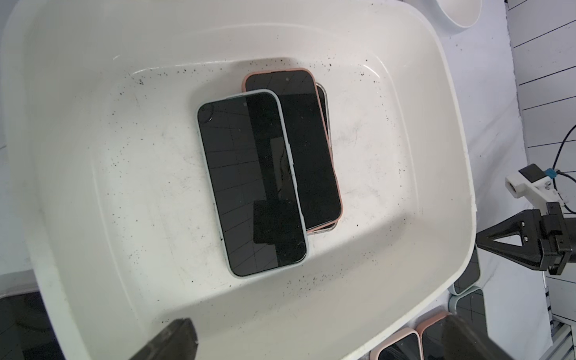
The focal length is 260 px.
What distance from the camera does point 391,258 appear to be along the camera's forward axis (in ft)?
1.037

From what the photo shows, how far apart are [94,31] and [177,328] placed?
18.4 cm

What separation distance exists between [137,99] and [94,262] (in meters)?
0.120

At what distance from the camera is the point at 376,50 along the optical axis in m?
0.311

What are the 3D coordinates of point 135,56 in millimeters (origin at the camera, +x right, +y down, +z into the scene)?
(-118, -90, 216)

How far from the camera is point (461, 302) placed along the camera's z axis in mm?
370

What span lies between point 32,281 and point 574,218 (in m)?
0.545

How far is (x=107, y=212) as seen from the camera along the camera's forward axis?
0.695 ft

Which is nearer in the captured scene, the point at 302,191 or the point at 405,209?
the point at 302,191

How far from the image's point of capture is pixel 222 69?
25.7 cm

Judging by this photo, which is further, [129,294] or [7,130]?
[129,294]

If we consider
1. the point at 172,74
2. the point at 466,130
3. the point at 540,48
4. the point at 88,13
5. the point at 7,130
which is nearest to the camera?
the point at 7,130

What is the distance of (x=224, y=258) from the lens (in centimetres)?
24.8

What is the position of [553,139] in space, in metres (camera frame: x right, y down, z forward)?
(0.567, -0.081, 0.519)

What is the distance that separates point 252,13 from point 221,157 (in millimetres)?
114

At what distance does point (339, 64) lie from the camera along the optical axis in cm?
31.4

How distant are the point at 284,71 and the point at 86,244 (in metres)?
0.200

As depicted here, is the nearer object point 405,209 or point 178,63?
point 178,63

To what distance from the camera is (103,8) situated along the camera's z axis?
0.554ft

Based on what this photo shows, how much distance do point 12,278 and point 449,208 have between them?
39.5 centimetres

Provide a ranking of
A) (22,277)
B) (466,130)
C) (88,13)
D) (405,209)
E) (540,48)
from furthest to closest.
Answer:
(540,48), (466,130), (405,209), (22,277), (88,13)

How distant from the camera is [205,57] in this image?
0.246 metres

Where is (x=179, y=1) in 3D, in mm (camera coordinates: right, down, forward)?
(-72, -113, 184)
